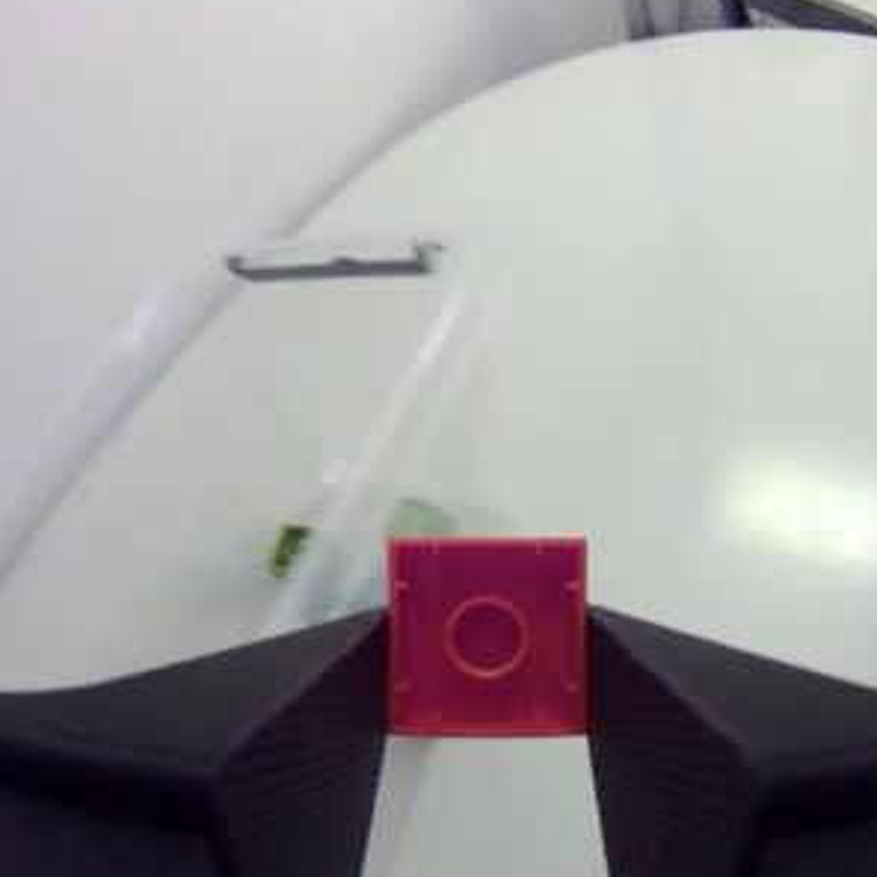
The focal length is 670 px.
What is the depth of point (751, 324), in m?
0.419
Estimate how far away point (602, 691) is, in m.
0.088
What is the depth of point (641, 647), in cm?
7.8
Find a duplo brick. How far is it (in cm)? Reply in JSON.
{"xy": [487, 641], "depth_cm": 10.0}
